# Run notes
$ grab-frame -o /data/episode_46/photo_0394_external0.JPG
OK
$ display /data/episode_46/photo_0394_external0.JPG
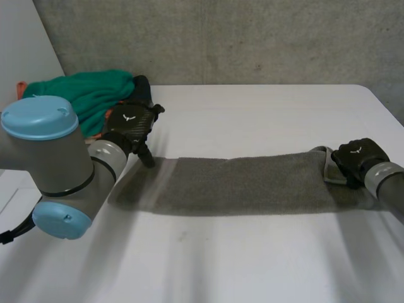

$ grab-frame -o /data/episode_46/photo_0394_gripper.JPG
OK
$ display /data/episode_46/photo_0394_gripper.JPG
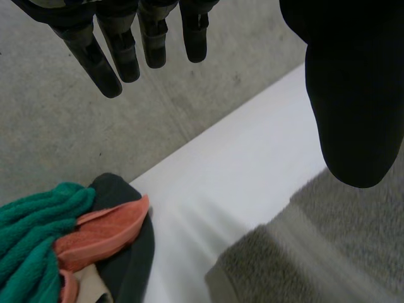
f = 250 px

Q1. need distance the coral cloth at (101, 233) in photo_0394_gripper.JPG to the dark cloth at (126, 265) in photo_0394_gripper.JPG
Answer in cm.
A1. 6.3

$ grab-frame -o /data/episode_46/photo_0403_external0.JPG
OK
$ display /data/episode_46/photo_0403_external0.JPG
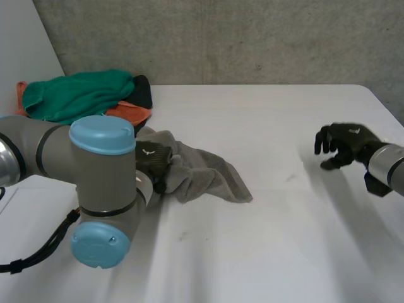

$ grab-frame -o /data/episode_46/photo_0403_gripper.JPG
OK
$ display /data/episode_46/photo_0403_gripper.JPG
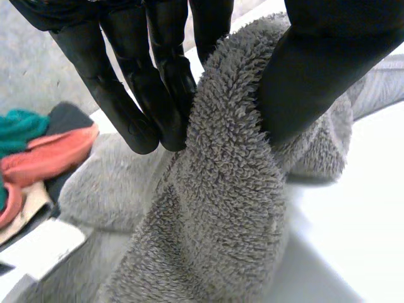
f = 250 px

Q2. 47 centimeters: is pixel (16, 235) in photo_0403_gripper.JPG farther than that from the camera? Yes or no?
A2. no

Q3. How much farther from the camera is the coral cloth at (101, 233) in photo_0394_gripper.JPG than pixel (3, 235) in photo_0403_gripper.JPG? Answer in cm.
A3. 5.8

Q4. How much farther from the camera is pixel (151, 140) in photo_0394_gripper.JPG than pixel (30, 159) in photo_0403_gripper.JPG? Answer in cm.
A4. 30.3

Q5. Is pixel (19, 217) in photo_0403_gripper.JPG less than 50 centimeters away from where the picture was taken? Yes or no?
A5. yes

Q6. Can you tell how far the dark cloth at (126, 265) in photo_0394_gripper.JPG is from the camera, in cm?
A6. 30.6

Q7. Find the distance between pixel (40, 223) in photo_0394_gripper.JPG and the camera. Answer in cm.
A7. 29.7

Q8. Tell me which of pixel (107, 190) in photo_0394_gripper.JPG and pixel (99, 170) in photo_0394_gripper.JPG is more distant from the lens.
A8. pixel (99, 170) in photo_0394_gripper.JPG

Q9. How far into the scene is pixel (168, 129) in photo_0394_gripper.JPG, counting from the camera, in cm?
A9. 65.7

